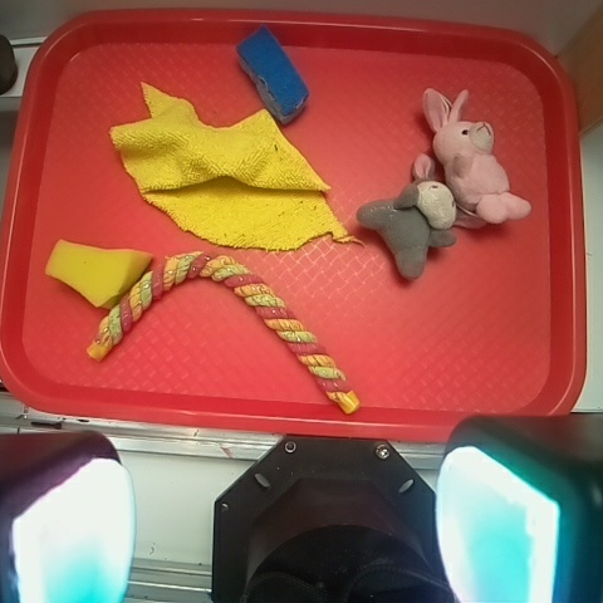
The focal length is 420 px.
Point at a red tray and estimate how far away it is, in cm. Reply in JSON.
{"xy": [485, 336], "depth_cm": 28.3}
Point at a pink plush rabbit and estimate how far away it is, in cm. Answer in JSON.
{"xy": [476, 181], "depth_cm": 26.2}
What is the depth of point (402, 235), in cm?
26.4
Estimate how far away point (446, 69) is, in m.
0.303
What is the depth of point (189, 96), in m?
0.305
